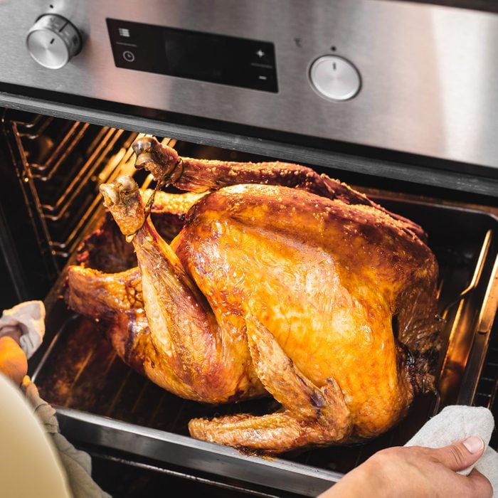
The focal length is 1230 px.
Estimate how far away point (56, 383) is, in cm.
127.0
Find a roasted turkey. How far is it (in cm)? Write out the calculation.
Pixel: (269, 300)
Edge pixels: (107, 206), (434, 363)
Apparent span = √((434 - 107)² + (363 - 206)²) = 363 px
Physical span ≈ 33.5 cm
Distance = focal length · physical span / apparent span = 1230 · 33.5 / 363 = 113.5 cm
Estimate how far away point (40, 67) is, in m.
1.011
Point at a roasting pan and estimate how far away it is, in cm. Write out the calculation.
Pixel: (163, 415)
Edge pixels: (64, 432), (494, 311)
Apparent span = √((494 - 64)² + (432 - 311)²) = 447 px
Physical span ≈ 45.2 cm
Distance = focal length · physical span / apparent span = 1230 · 45.2 / 447 = 124.4 cm
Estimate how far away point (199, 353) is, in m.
1.147
